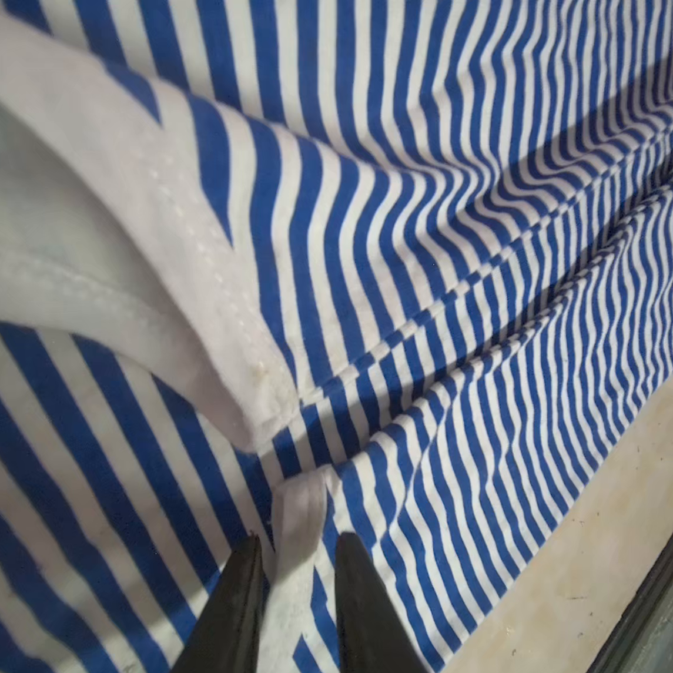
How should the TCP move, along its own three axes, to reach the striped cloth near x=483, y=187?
Right 6.2 centimeters, then up 7.3 centimeters, then forward 7.0 centimeters
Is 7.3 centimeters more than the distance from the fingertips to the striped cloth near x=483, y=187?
No
